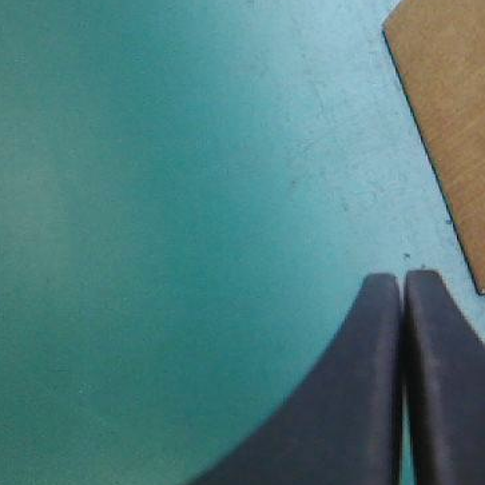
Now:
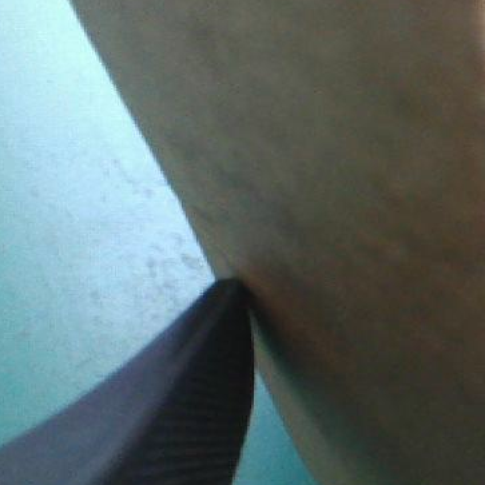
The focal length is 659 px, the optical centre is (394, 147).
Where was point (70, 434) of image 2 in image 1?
on the gripper
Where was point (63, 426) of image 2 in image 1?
on the gripper
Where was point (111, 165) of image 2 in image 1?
out of view
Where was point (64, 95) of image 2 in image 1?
out of view
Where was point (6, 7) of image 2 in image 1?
out of view
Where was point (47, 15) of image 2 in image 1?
out of view
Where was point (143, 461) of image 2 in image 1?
on the gripper
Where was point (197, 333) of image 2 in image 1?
on the gripper
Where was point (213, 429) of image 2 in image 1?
on the gripper
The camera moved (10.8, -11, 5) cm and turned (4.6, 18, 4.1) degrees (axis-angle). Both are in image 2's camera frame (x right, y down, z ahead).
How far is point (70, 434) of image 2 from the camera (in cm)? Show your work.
In image 1: it moves with the camera, so can't triangulate
Depth ≈ 7.2 cm
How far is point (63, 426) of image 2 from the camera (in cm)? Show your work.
In image 1: it moves with the camera, so can't triangulate
Depth ≈ 7.3 cm
